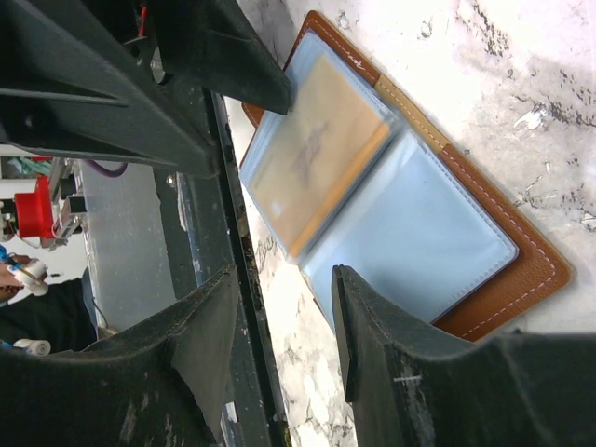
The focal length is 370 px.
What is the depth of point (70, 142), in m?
0.140
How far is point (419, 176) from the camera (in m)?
0.135
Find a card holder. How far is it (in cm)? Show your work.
Pixel: (413, 232)
Edge pixels: (349, 201), (446, 310)
Size in the image = sqrt((446 - 349)^2 + (310 - 201)^2) = 146 px
Physical size: about 6.0 cm
Depth = focal length * physical size / size in the image = 370 * 6.0 / 146 = 15.2 cm
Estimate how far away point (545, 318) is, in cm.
11.5
